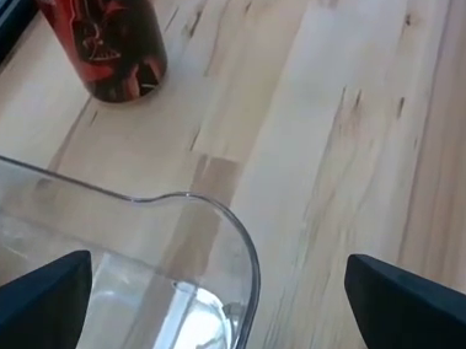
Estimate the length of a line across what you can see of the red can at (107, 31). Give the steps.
Real size ≈ 6.2 cm
Edges: (62, 45), (156, 17)
Size in pixels = √((156 − 62)² + (45 − 17)²) = 98 px
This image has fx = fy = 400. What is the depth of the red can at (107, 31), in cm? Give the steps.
Distance = focal length × real size / size in pixels = 400 × 6.2 / 98 = 25.3 cm
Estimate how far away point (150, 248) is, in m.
0.242
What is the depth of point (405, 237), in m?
0.221
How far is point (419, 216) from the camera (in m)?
0.225
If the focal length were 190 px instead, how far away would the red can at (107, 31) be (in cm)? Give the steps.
Distance = focal length × real size / size in pixels = 190 × 6.2 / 98 = 12.0 cm
